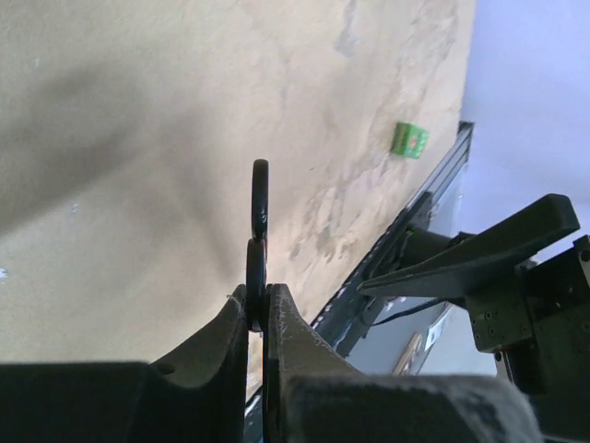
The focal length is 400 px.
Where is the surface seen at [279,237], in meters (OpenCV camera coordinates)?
(-0.012, 0.013, 0.308)

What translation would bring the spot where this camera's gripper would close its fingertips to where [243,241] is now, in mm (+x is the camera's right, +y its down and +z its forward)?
(-24, -13, 125)

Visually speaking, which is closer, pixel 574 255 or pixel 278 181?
pixel 574 255

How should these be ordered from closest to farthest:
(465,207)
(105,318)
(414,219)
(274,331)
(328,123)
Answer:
(274,331) < (105,318) < (328,123) < (414,219) < (465,207)

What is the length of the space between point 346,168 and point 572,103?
0.444m

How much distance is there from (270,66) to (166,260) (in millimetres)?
133

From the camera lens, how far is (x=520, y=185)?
2.316 ft

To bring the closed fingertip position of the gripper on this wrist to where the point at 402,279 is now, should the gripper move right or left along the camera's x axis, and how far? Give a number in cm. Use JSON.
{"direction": "right", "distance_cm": 7.6}

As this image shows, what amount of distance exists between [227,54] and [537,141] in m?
0.613

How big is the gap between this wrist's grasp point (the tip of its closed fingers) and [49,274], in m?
0.097

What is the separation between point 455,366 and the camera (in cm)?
105.7

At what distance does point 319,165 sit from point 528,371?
0.660ft

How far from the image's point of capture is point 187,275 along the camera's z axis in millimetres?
237

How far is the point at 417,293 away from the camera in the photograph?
26.0 centimetres

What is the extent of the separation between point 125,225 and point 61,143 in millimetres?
50

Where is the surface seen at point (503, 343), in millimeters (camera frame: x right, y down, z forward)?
(123, 72, 234)

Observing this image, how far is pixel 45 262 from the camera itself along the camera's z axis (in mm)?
164

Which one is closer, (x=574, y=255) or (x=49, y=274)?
(x=49, y=274)

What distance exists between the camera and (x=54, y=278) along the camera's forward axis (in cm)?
16.9

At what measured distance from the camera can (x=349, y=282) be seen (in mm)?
448

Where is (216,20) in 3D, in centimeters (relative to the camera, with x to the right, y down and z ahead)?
(-4.0, -10.2, 20.1)

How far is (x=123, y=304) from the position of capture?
0.204m

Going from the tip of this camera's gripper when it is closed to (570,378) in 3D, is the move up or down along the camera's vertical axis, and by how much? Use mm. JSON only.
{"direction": "down", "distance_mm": 48}

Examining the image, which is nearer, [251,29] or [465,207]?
[251,29]

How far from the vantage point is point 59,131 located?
0.507 ft

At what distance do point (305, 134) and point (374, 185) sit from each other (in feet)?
0.525

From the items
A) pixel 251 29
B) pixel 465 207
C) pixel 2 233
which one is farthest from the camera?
pixel 465 207
